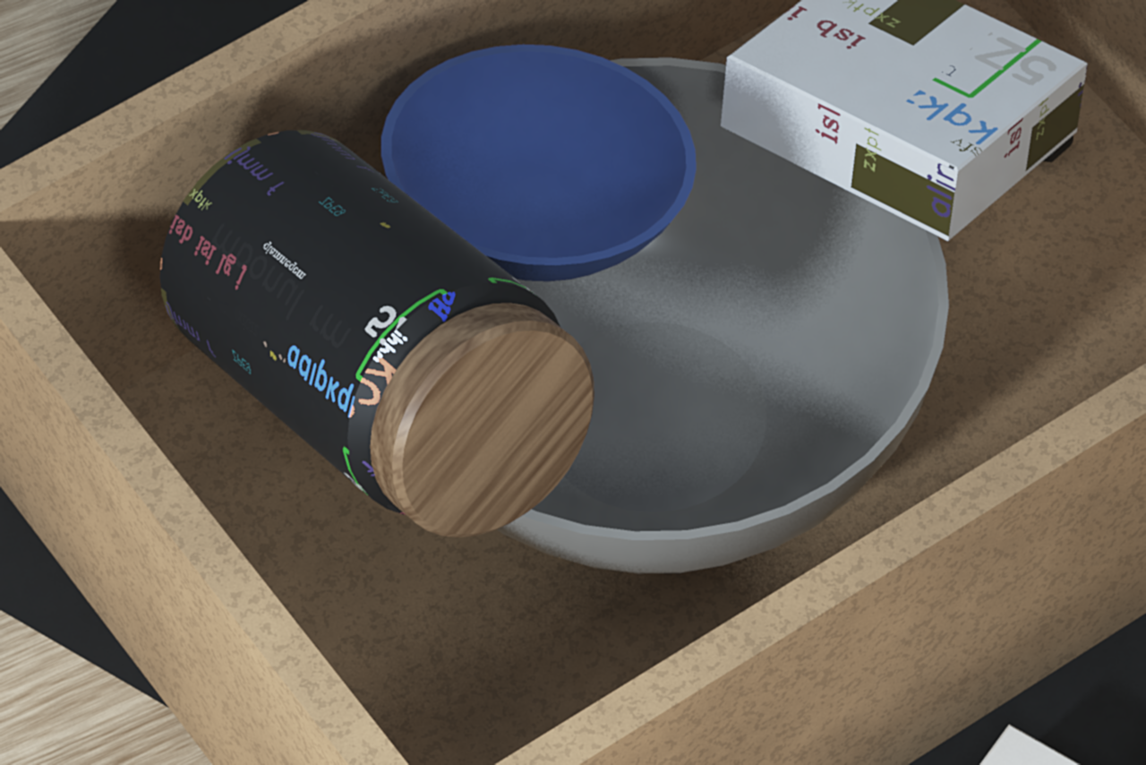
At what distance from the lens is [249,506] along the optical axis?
1470 mm

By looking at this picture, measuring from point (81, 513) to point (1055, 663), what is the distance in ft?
0.96

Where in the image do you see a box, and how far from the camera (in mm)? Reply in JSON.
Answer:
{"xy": [905, 102], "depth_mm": 1421}

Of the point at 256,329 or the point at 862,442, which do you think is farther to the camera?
the point at 862,442

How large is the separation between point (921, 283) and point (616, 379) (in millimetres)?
106

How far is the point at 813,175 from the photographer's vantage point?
1480mm

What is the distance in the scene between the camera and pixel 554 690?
1.43 metres

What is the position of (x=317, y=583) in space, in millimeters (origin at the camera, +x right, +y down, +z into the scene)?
(-77, 61, 1454)

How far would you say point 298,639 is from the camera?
4.286 feet

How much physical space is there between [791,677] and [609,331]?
20.5 cm

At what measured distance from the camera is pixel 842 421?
1.47 meters

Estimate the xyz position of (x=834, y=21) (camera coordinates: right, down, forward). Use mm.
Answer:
(79, -109, 1450)

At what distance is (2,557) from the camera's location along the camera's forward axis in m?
1.46

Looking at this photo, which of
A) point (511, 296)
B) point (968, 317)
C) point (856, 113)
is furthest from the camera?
point (968, 317)

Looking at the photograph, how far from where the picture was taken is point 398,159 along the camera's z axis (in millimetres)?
1432

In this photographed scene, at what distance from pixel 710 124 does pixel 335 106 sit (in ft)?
0.39

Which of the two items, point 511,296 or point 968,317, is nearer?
point 511,296

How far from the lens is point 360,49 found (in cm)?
144.1
